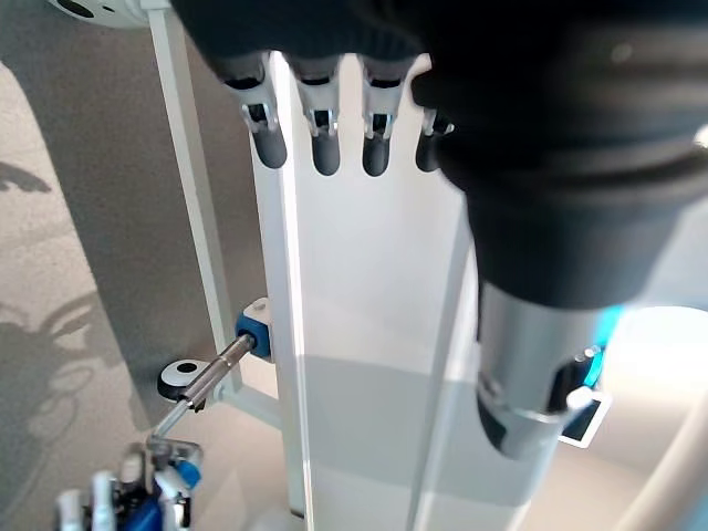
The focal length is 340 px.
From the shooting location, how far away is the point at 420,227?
0.182 metres

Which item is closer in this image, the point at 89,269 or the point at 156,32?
the point at 156,32

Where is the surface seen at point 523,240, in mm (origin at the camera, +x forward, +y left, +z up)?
(55, -25, 7)

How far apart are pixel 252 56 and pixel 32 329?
635 mm

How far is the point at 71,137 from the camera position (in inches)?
19.55

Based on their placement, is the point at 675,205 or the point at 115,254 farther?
the point at 115,254

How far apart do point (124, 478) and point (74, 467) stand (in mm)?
530

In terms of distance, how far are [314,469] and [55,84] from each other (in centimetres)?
59.9

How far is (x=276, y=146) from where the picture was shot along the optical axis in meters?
0.155

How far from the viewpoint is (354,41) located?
6.8cm

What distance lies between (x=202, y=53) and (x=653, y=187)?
0.094 meters

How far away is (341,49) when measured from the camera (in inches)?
2.80

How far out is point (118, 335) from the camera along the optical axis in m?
0.607

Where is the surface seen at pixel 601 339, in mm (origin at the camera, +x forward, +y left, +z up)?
(62, -43, -10)

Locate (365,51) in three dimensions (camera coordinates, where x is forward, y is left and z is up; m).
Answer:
(0.071, -0.001, 0.048)

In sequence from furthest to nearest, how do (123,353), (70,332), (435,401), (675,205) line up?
(123,353), (70,332), (435,401), (675,205)

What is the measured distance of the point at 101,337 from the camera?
1.920ft

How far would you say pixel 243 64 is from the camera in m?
0.091

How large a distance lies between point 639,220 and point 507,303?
0.023 meters

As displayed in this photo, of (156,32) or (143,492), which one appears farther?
(156,32)

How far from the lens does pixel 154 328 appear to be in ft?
2.164

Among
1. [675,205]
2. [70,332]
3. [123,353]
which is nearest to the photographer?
[675,205]

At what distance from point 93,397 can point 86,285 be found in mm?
197
